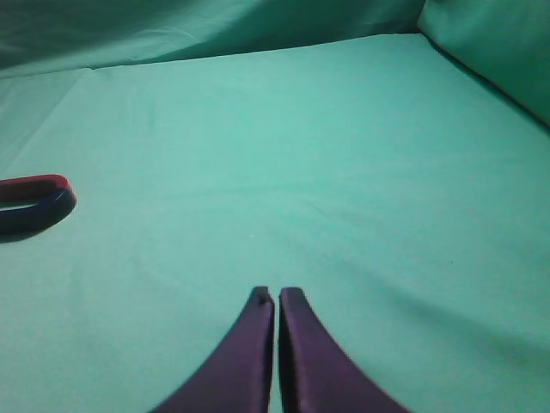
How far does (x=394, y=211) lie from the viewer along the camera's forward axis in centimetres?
31.6

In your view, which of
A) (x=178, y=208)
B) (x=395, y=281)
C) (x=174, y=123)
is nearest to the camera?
(x=395, y=281)

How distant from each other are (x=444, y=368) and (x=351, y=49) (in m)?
0.393

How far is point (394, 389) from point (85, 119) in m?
0.392

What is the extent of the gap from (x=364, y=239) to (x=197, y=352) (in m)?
0.134

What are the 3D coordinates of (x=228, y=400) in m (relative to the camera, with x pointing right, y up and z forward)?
(-0.007, -0.032, 0.065)

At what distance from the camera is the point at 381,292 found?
267mm

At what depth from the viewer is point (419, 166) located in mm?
349

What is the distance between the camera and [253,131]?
0.408m

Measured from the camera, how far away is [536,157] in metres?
0.345

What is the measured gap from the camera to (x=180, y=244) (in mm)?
311

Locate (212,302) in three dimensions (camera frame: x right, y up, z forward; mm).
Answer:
(-41, -72, 272)

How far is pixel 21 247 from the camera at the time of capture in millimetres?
321

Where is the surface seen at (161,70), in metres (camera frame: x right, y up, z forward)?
(-0.142, 0.148, 0.519)

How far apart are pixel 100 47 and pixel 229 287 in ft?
1.333

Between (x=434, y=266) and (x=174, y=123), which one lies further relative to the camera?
(x=174, y=123)

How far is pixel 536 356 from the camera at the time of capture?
23.0 centimetres

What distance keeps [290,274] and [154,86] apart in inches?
12.33

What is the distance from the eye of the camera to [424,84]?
0.441 m

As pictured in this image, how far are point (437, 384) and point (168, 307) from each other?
164 millimetres

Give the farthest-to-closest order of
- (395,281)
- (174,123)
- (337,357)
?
(174,123) > (395,281) > (337,357)

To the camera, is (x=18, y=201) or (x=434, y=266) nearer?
(x=434, y=266)
